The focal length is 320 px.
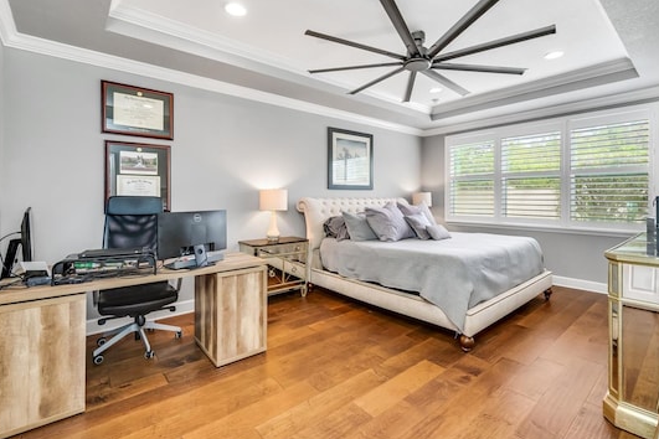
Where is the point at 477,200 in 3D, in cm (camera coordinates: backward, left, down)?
(-516, -244, -33)

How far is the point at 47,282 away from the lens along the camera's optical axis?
6.41ft

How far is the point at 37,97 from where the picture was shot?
274cm

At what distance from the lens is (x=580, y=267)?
4065mm

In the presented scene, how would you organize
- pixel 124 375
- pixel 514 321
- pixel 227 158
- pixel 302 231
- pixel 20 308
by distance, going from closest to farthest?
pixel 20 308
pixel 124 375
pixel 514 321
pixel 227 158
pixel 302 231

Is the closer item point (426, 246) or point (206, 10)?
point (206, 10)

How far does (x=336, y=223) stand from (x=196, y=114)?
6.53 feet

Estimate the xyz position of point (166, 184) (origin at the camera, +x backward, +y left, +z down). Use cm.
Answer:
(-330, 160, -36)

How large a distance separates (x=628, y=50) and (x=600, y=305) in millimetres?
2589

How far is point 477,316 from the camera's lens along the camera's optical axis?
8.35 ft

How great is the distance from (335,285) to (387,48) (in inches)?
101

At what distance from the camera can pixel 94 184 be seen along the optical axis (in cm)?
300

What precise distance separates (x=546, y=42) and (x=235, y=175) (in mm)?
3430

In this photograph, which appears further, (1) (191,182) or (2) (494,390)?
(1) (191,182)

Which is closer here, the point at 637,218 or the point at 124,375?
the point at 124,375

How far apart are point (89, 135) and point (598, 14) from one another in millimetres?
4369

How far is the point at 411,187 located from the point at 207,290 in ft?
13.8

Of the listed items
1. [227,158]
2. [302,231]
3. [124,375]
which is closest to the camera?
[124,375]

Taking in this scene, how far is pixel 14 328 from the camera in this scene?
1771mm

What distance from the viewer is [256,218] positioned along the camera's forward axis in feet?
13.0

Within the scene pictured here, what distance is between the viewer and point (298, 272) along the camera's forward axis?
4.03 meters

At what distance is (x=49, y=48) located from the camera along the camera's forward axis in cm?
274

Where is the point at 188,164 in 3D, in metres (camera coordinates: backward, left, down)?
(-3.43, 1.46, -0.58)
